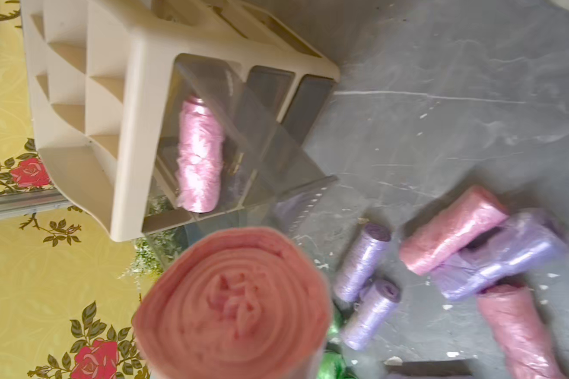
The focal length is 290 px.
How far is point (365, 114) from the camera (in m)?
0.349
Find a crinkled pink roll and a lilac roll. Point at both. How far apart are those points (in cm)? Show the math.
Crinkled pink roll: pixel (199, 128), depth ~ 25.1 cm
Lilac roll: pixel (528, 243), depth ~ 24.1 cm
Offset in the image plane ~ 28.8 cm
Depth offset = 25.1 - 24.1 = 1.0 cm
Distance = sqrt(offset in the image plane**2 + depth offset**2) = sqrt(28.8**2 + 1.0**2) = 28.8 cm
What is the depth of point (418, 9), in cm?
29.1
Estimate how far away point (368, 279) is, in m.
0.374
